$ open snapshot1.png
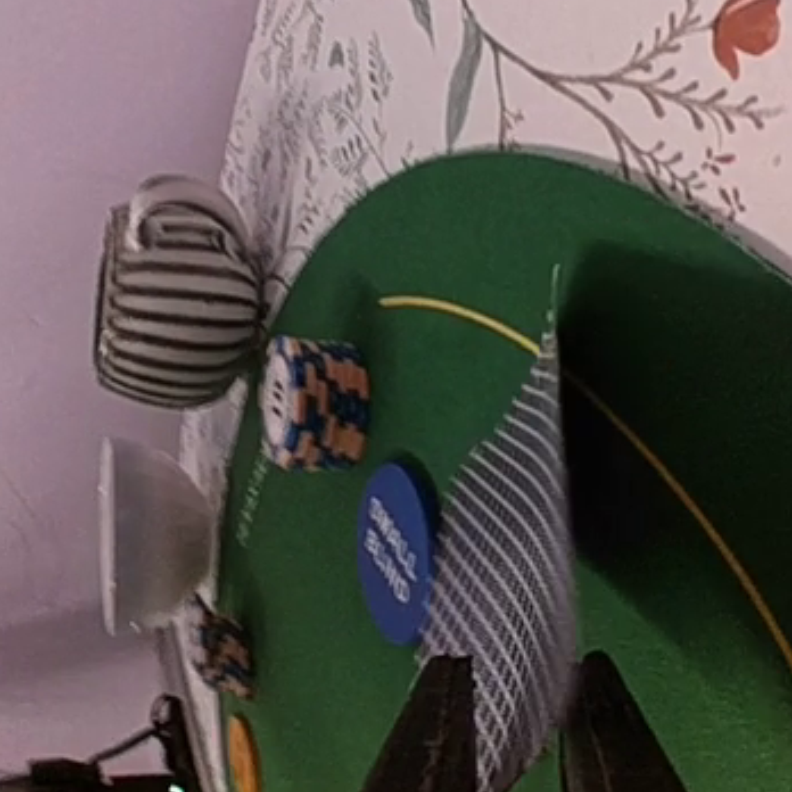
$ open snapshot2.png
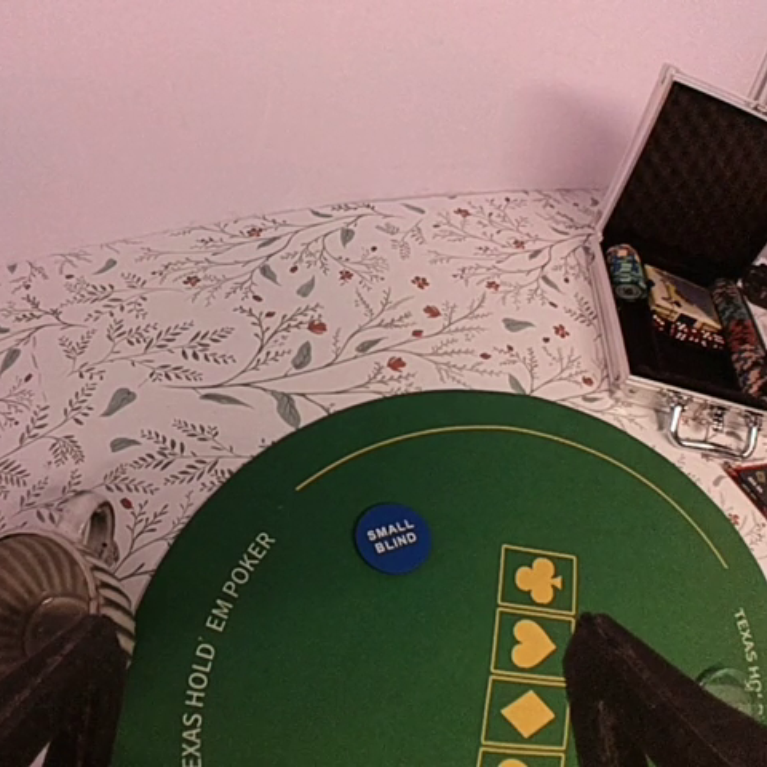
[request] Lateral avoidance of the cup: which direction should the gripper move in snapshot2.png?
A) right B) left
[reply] A) right
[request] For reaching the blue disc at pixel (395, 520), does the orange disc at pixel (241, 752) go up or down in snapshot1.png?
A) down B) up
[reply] B) up
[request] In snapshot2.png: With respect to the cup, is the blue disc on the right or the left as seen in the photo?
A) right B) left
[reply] A) right
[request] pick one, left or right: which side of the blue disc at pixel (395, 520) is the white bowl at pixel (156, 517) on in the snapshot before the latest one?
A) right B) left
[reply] B) left
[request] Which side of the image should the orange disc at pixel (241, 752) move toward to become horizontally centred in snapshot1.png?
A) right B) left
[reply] A) right
